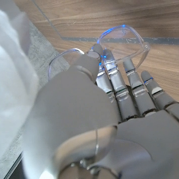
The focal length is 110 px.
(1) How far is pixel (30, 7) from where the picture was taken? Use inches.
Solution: 23.4 inches.
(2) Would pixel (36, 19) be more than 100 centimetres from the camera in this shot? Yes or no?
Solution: No.
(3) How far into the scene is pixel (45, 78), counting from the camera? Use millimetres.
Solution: 796 millimetres.
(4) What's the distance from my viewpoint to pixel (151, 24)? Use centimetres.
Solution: 24.1 centimetres.
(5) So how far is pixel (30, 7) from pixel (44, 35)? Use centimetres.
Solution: 18.3 centimetres.
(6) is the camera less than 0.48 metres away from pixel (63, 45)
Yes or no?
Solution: No.
